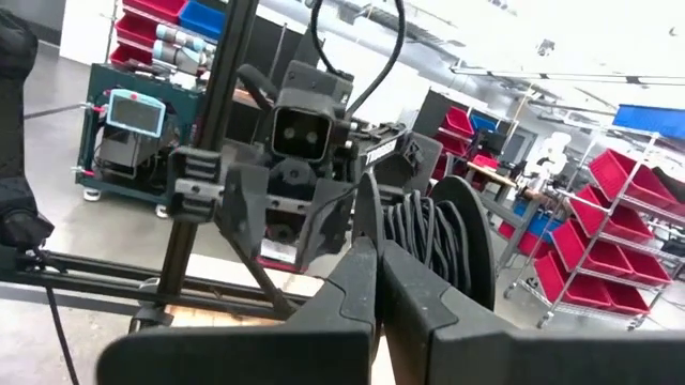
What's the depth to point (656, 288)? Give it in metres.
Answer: 3.130m
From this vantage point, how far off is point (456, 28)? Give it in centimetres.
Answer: 515.4cm
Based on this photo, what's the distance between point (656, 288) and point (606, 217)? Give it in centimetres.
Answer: 118.7cm
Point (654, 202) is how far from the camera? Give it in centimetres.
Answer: 267.8cm
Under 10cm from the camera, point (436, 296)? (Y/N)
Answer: Y
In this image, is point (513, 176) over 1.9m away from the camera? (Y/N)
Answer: Y
